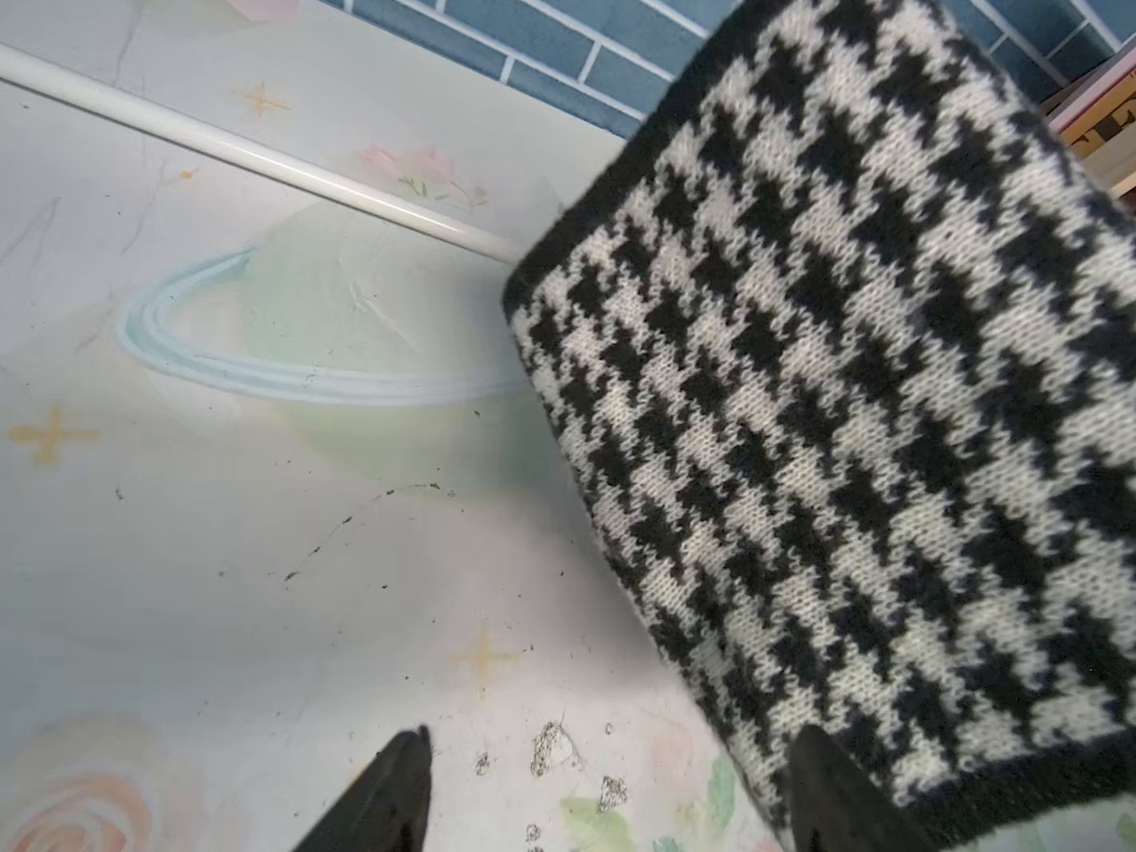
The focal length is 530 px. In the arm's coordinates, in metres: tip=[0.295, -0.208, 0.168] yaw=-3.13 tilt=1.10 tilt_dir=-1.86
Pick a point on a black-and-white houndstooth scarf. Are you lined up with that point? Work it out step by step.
Black-and-white houndstooth scarf: pixel (989, 525)
Spot straight below the gripper: (404, 764)
Offset right in the picture ≈ 0.108 m
Offset up in the picture ≈ 0.050 m
Picture right, in the arm's axes = (cos(yaw), sin(yaw)) = (cos(-3.13), sin(-3.13)) = (-1.000, -0.012)
Picture up, in the arm's axes = (-sin(yaw), cos(yaw)) = (0.012, -1.000)
Move = offset right * picture right + offset up * picture up = 0.108 * (-1.000, -0.012) + 0.050 * (0.012, -1.000) = (-0.107, -0.051) m
New position = tip + move = (0.295, -0.208) + (-0.107, -0.051) = (0.188, -0.259) m
Distance to move = sqrt((-0.107)^2 + (-0.051)^2) = 0.119 m
Lined up (within 0.02 m)? 0.119 >= 0.02, so no
